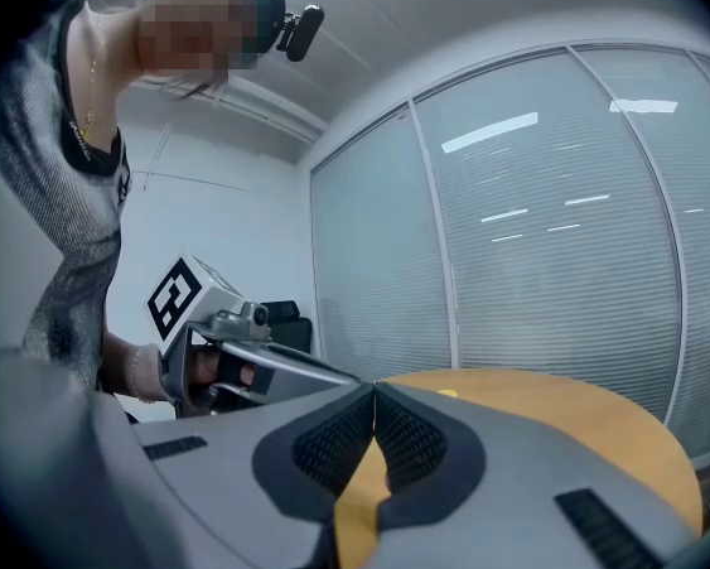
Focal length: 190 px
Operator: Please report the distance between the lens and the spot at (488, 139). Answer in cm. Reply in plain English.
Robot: Seen from the camera, the spot at (488, 139) lies at a depth of 67.1cm.
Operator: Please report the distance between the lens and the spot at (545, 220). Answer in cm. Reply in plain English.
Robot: Seen from the camera, the spot at (545, 220) lies at a depth of 54.1cm.
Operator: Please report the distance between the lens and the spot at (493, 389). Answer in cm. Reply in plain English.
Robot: Seen from the camera, the spot at (493, 389) lies at a depth of 51.5cm.
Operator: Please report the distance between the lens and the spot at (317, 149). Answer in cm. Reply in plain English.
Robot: Seen from the camera, the spot at (317, 149) lies at a depth of 162.5cm.
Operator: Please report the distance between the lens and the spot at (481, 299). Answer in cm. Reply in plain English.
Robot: Seen from the camera, the spot at (481, 299) lies at a depth of 74.1cm.
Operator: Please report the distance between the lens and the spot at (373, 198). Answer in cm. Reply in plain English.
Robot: Seen from the camera, the spot at (373, 198) lies at a depth of 116.1cm.
